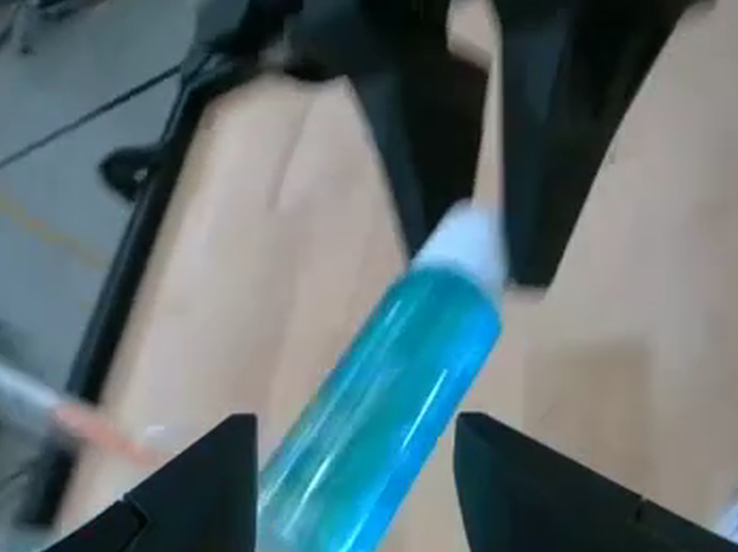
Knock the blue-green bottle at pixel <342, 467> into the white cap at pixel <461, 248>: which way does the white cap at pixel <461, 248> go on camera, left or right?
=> right
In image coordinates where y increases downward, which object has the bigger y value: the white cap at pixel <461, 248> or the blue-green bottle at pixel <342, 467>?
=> the blue-green bottle
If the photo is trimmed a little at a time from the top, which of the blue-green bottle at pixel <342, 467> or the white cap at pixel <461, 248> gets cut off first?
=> the white cap
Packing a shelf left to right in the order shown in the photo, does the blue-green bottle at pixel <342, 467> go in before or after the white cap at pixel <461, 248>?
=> before
